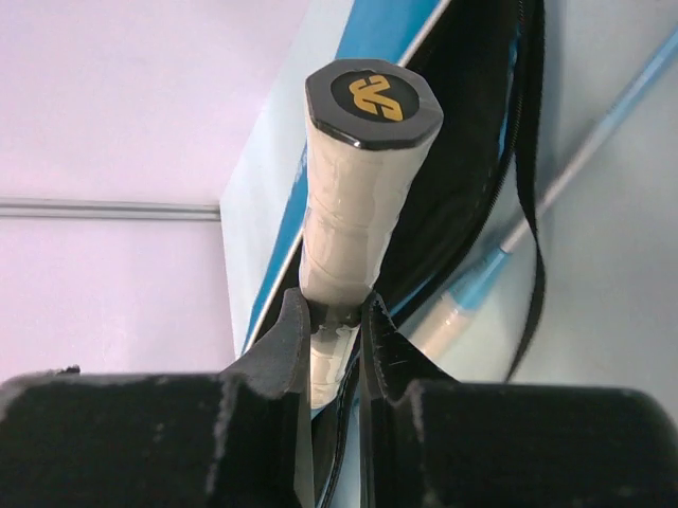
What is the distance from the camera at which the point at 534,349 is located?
22.8 cm

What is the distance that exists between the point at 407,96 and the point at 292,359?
6.4 centimetres

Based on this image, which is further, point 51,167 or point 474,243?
point 51,167

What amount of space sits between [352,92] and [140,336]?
853 millimetres

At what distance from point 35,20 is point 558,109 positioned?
522 mm

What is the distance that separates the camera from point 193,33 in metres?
0.483

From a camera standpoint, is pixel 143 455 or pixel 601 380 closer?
pixel 143 455

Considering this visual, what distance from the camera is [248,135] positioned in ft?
2.257

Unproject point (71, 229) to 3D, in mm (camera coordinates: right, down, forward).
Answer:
(-549, -56, 826)

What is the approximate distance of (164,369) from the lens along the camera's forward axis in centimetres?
81.6

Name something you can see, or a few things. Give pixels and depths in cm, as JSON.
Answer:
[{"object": "white-wrapped racket handle", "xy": [350, 213], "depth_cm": 10.2}, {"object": "black butt cap", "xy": [372, 94], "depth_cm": 9.3}]

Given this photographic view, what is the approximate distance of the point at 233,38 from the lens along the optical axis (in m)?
0.498

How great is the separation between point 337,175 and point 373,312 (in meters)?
0.045

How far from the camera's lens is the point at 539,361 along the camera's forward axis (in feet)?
0.741

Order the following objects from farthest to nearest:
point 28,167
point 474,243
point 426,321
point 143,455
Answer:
point 28,167 > point 426,321 > point 474,243 > point 143,455

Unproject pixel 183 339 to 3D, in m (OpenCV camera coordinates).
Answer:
(-0.330, 0.170, 0.852)

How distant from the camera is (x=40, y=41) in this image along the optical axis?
0.460m

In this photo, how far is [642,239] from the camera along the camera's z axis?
0.589 feet
